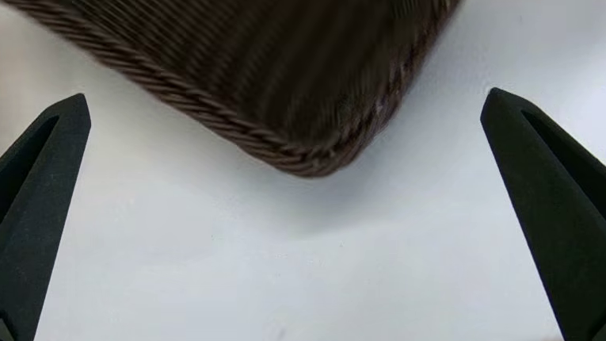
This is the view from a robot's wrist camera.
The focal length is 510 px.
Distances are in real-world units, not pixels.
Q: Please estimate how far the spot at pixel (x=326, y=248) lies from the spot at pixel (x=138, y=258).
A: About 12.6 centimeters
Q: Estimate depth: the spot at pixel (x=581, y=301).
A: About 9.6 centimeters
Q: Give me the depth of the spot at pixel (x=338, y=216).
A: About 34.1 centimeters
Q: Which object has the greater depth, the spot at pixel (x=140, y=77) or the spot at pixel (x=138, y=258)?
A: The spot at pixel (x=138, y=258)
